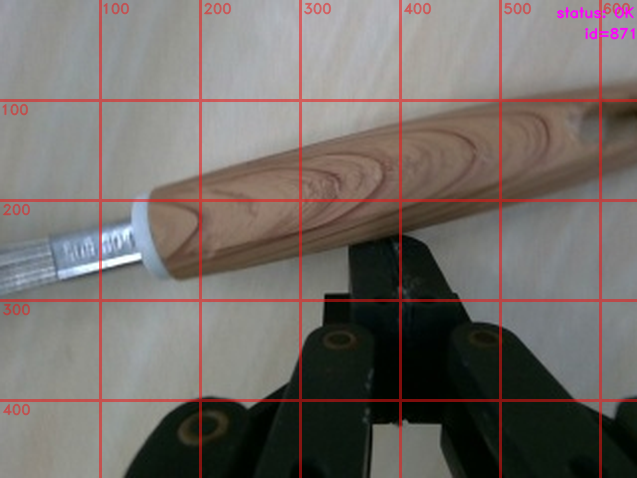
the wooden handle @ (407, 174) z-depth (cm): 9
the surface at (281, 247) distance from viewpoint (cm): 10
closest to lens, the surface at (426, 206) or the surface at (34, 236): surface at (426, 206)
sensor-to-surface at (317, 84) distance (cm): 11
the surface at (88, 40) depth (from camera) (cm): 11
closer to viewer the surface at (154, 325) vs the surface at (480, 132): surface at (480, 132)
